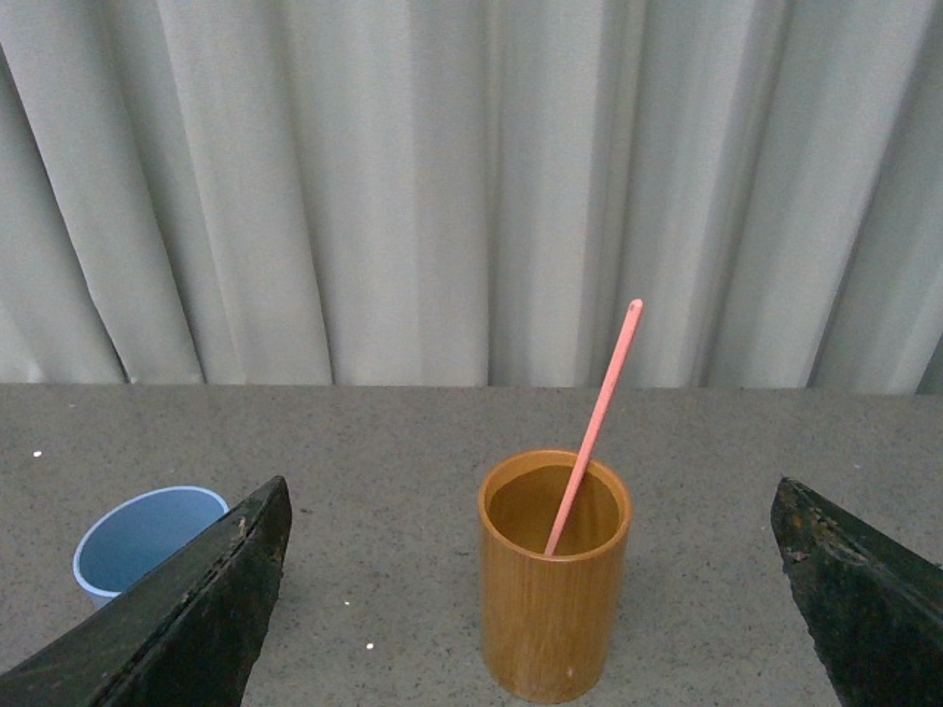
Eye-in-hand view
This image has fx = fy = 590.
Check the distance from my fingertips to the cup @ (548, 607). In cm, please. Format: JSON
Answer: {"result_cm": 22.3}
